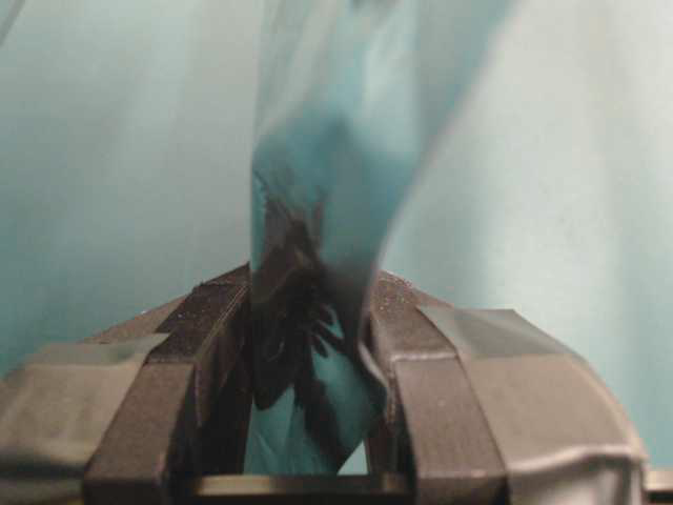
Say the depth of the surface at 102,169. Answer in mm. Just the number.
165
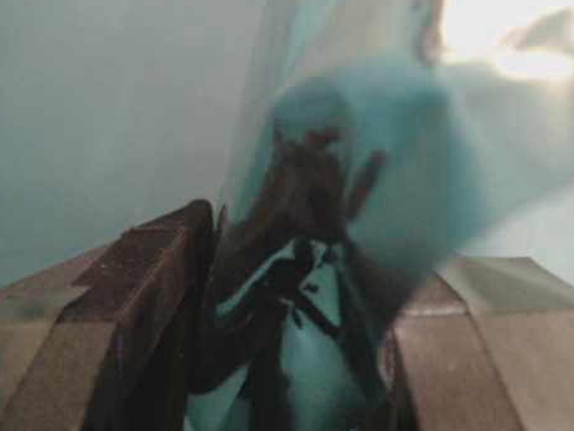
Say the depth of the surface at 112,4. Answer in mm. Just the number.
192
